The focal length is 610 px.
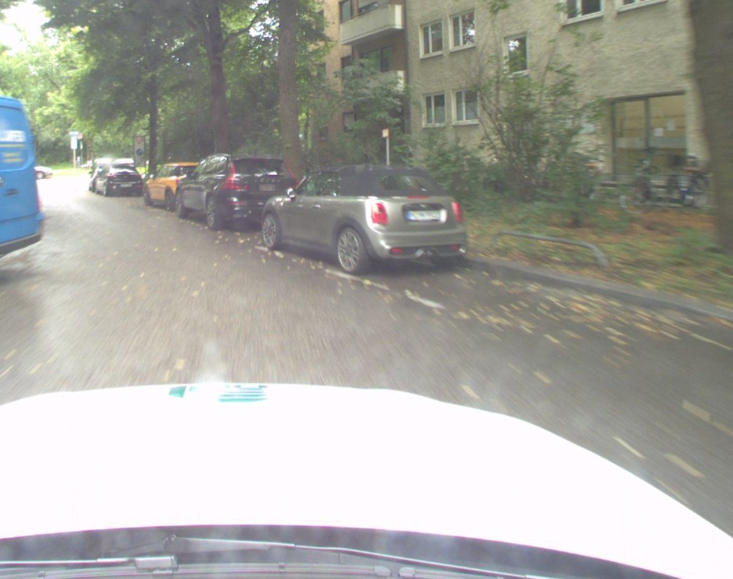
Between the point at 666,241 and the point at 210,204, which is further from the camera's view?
the point at 210,204

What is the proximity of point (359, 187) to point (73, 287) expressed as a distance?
3.97 meters

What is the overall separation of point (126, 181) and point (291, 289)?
67.8 ft

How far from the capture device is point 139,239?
35.3ft

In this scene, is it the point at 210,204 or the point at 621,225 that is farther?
the point at 210,204

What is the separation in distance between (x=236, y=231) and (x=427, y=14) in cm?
1598

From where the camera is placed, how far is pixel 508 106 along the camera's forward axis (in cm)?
1481

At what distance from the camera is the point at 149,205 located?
1888 cm

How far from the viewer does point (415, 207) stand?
8475 millimetres

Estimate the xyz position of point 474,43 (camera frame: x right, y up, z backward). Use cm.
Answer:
(387, 872, -2252)

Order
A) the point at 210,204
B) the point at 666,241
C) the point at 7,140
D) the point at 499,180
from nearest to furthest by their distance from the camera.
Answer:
the point at 7,140
the point at 666,241
the point at 210,204
the point at 499,180

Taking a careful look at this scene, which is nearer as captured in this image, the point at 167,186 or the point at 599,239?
the point at 599,239

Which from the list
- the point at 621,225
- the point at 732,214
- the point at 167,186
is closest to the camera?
the point at 732,214

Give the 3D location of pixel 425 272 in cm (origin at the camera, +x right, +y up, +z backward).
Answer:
(71, 26, -871)

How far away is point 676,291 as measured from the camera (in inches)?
289

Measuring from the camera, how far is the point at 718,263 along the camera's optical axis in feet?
25.4

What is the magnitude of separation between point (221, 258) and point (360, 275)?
7.66ft

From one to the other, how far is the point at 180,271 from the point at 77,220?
7.61 meters

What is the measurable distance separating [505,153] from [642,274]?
26.3 feet

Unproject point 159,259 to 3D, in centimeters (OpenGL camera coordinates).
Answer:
(-307, 36, -888)

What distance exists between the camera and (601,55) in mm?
18552

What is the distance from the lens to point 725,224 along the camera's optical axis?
8040 millimetres

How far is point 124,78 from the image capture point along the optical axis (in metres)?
28.8
